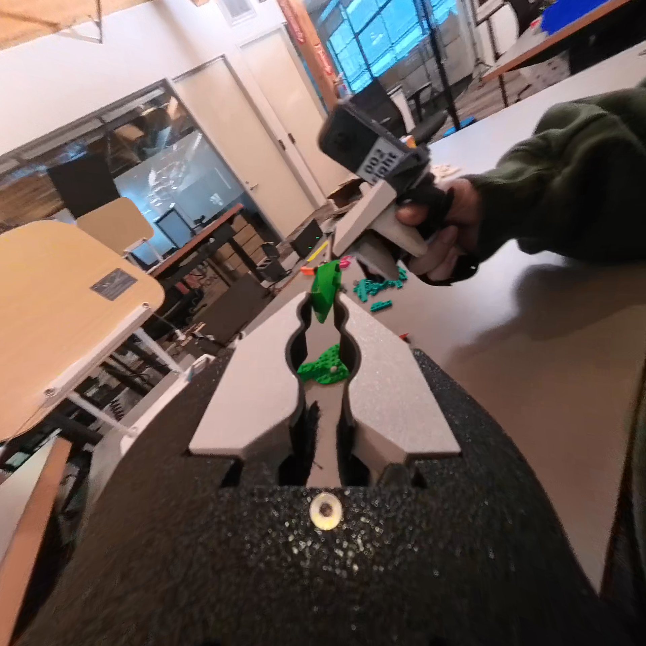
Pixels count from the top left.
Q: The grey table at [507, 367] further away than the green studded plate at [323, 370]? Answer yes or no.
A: no
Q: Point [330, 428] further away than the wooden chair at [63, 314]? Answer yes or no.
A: no
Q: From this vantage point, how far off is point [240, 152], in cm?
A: 401.9 cm
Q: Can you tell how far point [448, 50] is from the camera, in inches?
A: 174.8 in
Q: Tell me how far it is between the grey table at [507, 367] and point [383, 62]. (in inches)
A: 264.4 in
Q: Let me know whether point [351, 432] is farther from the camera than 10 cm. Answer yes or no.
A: no
